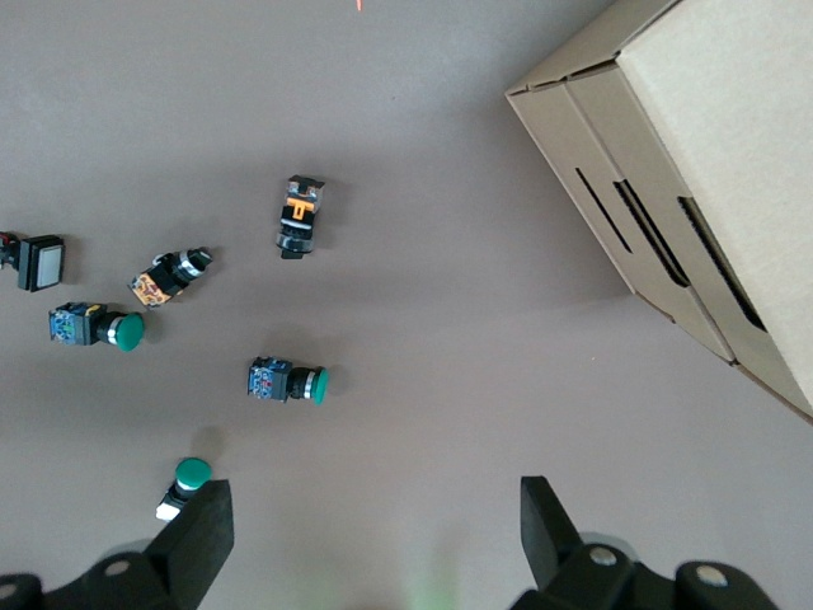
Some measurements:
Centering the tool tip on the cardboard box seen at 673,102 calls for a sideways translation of 12.5 centimetres to the right.
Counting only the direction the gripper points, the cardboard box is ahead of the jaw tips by 6.1 centimetres.
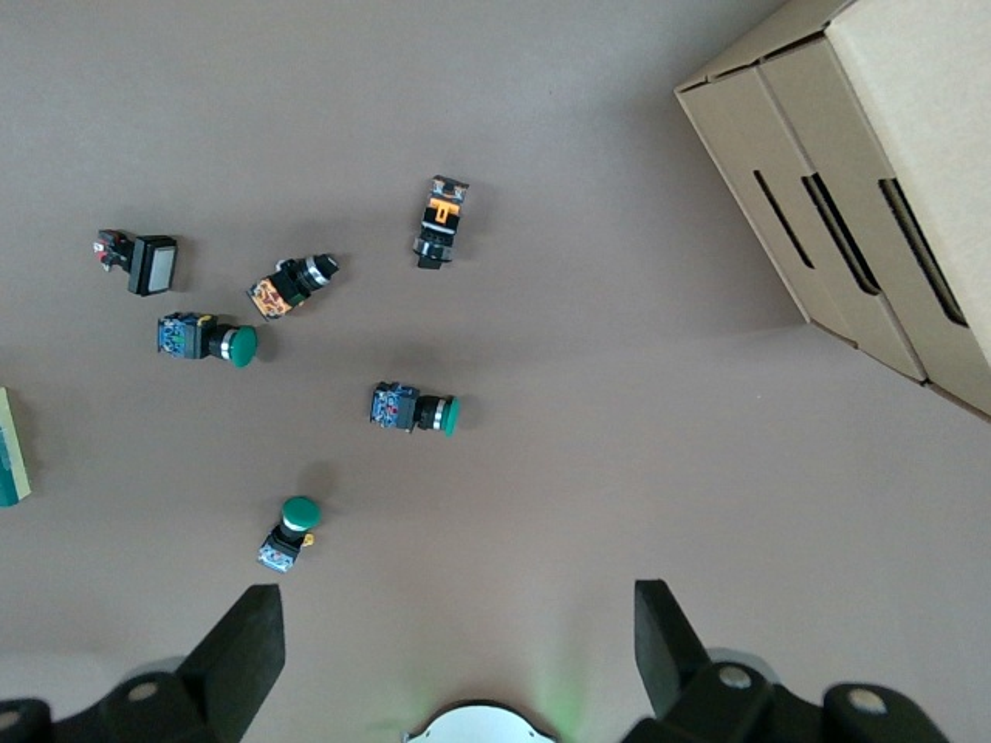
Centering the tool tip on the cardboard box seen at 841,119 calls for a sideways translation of 17.3 centimetres to the right.
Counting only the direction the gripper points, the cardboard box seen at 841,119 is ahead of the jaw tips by 13.4 centimetres.
